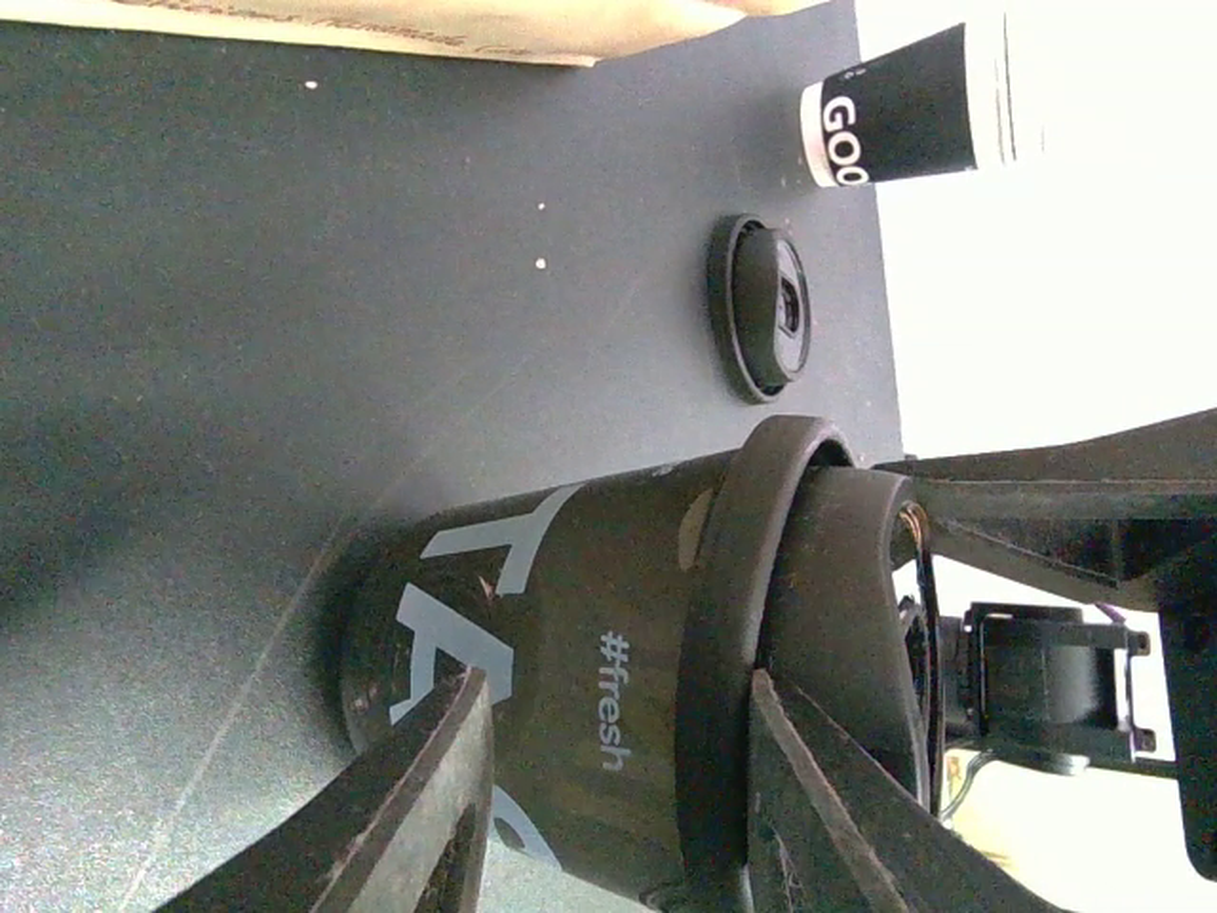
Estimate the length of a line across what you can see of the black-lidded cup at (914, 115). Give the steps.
Physical size ~ 7.1 cm
Edge pixels: (894, 51), (934, 174)
Apparent size = sqrt((934 - 894)**2 + (174 - 51)**2) = 129 px
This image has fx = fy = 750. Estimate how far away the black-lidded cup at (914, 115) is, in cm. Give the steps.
Depth = focal length * physical size / apparent size = 750 * 7.1 / 129 = 41.3 cm
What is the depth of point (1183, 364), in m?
0.602
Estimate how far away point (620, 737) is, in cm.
10.0
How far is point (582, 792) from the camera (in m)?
0.103
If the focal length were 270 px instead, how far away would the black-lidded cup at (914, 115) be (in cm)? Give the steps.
Depth = focal length * physical size / apparent size = 270 * 7.1 / 129 = 14.9 cm
